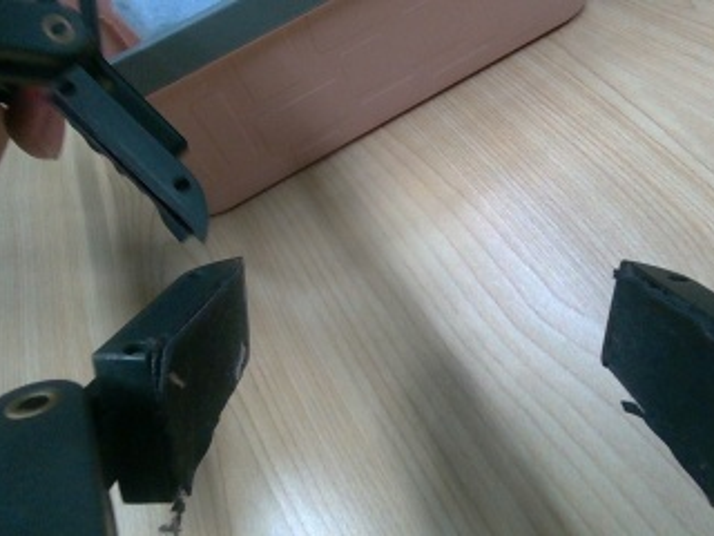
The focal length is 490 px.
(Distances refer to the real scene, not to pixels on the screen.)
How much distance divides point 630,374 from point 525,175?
13.5 centimetres

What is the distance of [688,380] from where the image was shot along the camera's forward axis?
2.80 inches

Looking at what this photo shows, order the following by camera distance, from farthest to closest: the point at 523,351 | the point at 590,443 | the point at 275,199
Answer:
1. the point at 275,199
2. the point at 523,351
3. the point at 590,443

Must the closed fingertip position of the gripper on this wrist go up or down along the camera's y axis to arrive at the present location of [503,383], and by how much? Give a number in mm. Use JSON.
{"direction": "down", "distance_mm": 32}

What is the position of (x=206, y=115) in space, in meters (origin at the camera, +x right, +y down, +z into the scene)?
(-0.059, -0.060, 0.193)

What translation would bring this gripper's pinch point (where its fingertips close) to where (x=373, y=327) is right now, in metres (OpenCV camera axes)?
(-0.007, 0.016, 0.073)

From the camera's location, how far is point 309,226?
0.221 meters

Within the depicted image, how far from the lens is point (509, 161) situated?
0.210m

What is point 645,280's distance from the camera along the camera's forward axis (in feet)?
0.268

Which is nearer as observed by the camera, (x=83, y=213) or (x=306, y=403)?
(x=306, y=403)

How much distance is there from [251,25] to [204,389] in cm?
14.3

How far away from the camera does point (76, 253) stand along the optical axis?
253 mm

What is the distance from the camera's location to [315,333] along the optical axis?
191 mm

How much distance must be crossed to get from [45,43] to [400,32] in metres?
0.146

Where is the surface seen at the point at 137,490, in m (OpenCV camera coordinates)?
(-0.031, 0.031, 0.069)

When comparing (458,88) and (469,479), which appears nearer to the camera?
(469,479)

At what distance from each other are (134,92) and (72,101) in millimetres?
13

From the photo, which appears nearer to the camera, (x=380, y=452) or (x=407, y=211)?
(x=380, y=452)

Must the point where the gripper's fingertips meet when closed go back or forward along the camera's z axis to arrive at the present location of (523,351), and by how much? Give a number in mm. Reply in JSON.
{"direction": "forward", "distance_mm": 52}

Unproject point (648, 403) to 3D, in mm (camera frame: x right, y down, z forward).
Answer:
(50, 23, 80)

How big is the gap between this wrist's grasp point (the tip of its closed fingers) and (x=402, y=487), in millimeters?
75

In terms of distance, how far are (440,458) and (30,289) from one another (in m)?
0.217

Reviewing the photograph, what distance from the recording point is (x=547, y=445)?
0.147 metres

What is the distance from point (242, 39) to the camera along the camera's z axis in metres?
0.175

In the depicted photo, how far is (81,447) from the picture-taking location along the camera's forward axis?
54mm

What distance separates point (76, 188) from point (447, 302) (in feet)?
0.734

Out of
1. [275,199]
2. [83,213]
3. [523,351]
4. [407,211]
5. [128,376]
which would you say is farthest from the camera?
[83,213]
